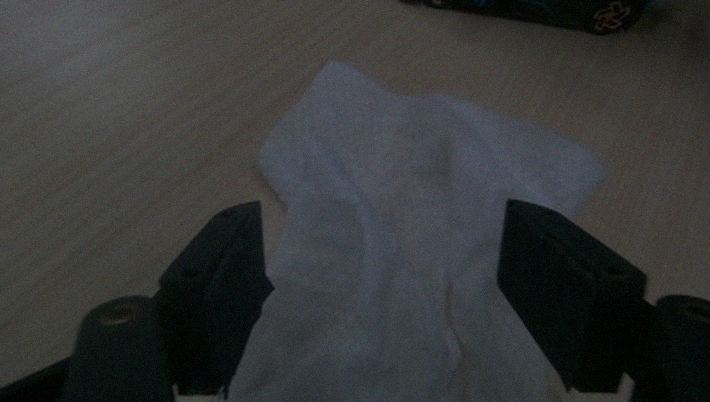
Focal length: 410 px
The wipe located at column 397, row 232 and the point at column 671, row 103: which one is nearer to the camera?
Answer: The wipe located at column 397, row 232, I think.
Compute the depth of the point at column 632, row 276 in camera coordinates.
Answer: Estimated at 7 cm.
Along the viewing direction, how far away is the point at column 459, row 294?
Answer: It's about 14 cm away.
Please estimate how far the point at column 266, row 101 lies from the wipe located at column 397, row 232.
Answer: About 8 cm apart.
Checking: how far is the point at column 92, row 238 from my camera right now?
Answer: It's 13 cm away.
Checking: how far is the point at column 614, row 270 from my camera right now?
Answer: 7 cm.
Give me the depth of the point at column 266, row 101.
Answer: The depth is 17 cm.
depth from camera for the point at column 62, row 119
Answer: 15 cm.
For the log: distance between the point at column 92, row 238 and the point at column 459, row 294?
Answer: roughly 12 cm
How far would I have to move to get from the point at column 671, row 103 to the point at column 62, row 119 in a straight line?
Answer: About 27 cm.
